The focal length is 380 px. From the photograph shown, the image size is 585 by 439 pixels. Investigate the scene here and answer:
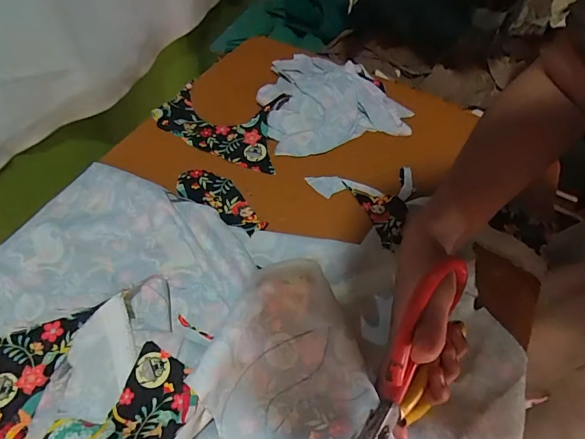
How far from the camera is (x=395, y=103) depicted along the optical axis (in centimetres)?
52.9

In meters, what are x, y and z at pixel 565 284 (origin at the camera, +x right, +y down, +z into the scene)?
(0.286, 0.069, 0.426)

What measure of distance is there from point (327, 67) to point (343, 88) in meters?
0.053

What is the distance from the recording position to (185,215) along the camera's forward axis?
1.228ft

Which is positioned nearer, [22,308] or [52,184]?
[22,308]

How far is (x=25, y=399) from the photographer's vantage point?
304 millimetres

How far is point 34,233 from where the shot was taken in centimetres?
37.6

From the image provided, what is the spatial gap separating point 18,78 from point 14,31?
61mm

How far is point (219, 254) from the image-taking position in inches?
14.29

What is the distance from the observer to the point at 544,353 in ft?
1.493

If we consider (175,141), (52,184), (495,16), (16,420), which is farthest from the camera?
(495,16)

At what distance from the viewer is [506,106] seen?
339 mm

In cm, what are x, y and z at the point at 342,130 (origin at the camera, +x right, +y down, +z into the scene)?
(6.2, -11.3, 49.4)

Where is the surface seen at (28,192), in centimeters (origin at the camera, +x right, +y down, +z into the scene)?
(-44.9, -4.6, 61.5)

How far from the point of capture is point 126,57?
58.4 centimetres

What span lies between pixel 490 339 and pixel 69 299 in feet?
1.294

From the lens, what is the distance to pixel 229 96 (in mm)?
603

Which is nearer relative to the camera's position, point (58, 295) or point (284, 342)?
point (284, 342)

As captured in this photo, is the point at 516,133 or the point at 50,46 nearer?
the point at 516,133

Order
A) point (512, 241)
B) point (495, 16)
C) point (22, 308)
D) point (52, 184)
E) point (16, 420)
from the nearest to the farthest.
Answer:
point (16, 420) → point (22, 308) → point (512, 241) → point (52, 184) → point (495, 16)

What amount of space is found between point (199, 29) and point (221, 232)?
0.548 meters

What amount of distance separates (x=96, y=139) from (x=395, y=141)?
1.732 feet

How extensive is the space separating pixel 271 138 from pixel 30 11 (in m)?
0.330
